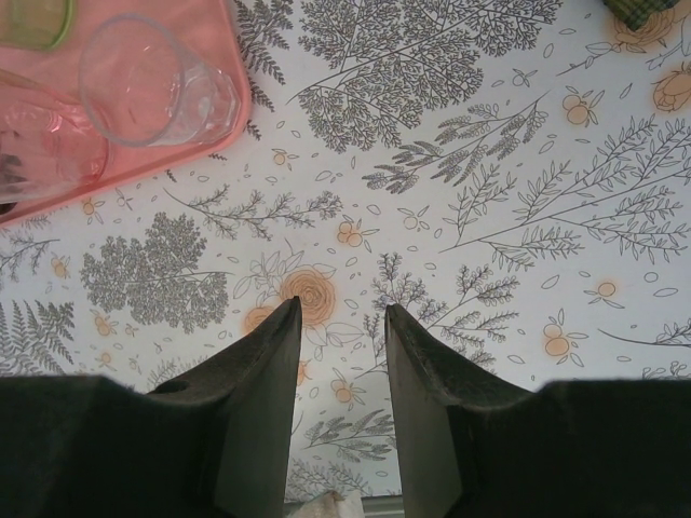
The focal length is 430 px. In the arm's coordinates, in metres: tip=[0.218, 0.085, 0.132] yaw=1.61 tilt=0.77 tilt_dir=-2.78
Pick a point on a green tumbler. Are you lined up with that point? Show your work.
Green tumbler: at (32, 24)
Where the gripper would land if lowered straight down: (403, 260)
Gap right in the image ≈ -0.264 m
Gap up in the image ≈ 0.160 m
Image right, in the arm's axes = (cos(yaw), sin(yaw)) = (cos(1.61), sin(1.61)) = (-0.039, 0.999)
Image up, in the arm's axes = (-sin(yaw), cos(yaw)) = (-0.999, -0.039)
Move = gap right × image right + gap up × image up = -0.264 × (-0.039, 0.999) + 0.160 × (-0.999, -0.039) = (-0.150, -0.270) m
Target = tip + move = (0.218, 0.085) + (-0.150, -0.270) = (0.068, -0.185) m
Distance to move = √((-0.150)² + (-0.270)²) = 0.309 m
Lined up (within 0.02 m)? 0.309 ≥ 0.02, so no
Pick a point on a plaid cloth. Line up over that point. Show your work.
Plaid cloth: at (632, 18)
Where the gripper would land if lowered straight down: (403, 260)
Gap right in the image ≈ 0.110 m
Gap up in the image ≈ 0.124 m
Image right, in the arm's axes = (cos(yaw), sin(yaw)) = (cos(1.61), sin(1.61)) = (-0.039, 0.999)
Image up, in the arm's axes = (-sin(yaw), cos(yaw)) = (-0.999, -0.039)
Move = gap right × image right + gap up × image up = 0.110 × (-0.039, 0.999) + 0.124 × (-0.999, -0.039) = (-0.128, 0.105) m
Target = tip + move = (0.218, 0.085) + (-0.128, 0.105) = (0.090, 0.190) m
Distance to move = √((-0.128)² + 0.105²) = 0.166 m
Lined up to begin with (within 0.02 m)? 0.166 ≥ 0.02, so no
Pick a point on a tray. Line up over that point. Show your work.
Tray: at (200, 22)
Where the gripper would land if lowered straight down: (403, 260)
Gap right in the image ≈ -0.132 m
Gap up in the image ≈ 0.151 m
Image right, in the arm's axes = (cos(yaw), sin(yaw)) = (cos(1.61), sin(1.61)) = (-0.039, 0.999)
Image up, in the arm's axes = (-sin(yaw), cos(yaw)) = (-0.999, -0.039)
Move = gap right × image right + gap up × image up = -0.132 × (-0.039, 0.999) + 0.151 × (-0.999, -0.039) = (-0.146, -0.138) m
Target = tip + move = (0.218, 0.085) + (-0.146, -0.138) = (0.072, -0.053) m
Distance to move = √((-0.146)² + (-0.138)²) = 0.201 m
Lined up to begin with (within 0.02 m)? 0.201 ≥ 0.02, so no
